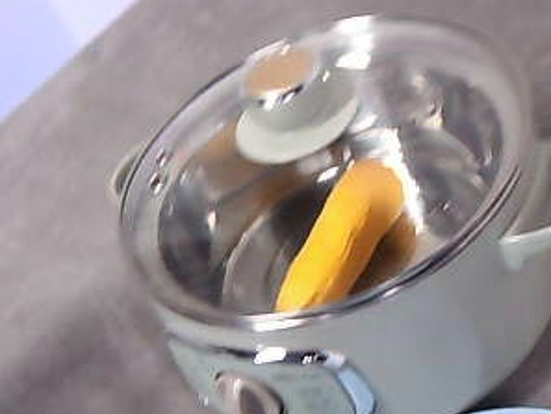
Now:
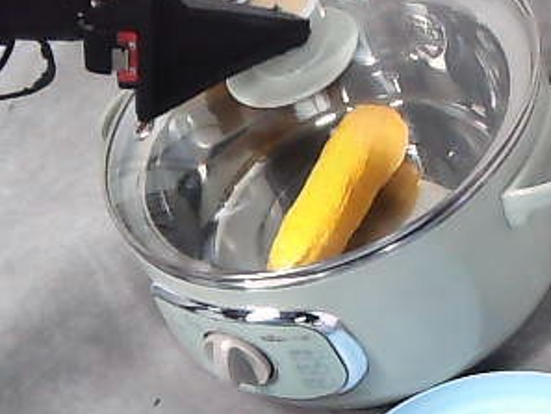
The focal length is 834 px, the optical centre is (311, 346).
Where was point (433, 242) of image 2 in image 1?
[433, 286]
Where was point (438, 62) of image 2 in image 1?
[435, 120]
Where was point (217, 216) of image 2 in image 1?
[225, 263]
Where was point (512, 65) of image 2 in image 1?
[505, 124]
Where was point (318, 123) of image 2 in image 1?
[321, 177]
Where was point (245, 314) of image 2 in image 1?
[256, 355]
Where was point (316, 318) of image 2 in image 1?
[324, 357]
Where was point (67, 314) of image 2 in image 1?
[77, 361]
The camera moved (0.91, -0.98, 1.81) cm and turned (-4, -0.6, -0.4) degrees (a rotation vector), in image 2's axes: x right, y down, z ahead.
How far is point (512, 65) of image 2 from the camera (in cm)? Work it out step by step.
Same point in image 1: (505, 124)
Lens distortion: small
Without the rotation = (505, 124) rotated by (4, 0.6, 0.4) degrees = (520, 61)
Shift in x = 520 - 512 = 8 px, too small to triangulate
Depth ~ 40.6 cm
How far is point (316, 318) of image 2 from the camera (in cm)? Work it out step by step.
Same point in image 1: (324, 357)
Lens distortion: small
Without the rotation = (324, 357) rotated by (4, 0.6, 0.4) degrees = (333, 299)
Shift in y = 299 - 318 = -19 px
Pixels from centre = 299 - 346 = -47 px
Depth = (focal length * move down - pixels from centre * move ahead) / shift = (834 * (-0.98) - (-47) * 1.81) / (-19) = (-817.32 - (-85.07)) / (-19) = -732.25 / (-19) = 38.5 cm
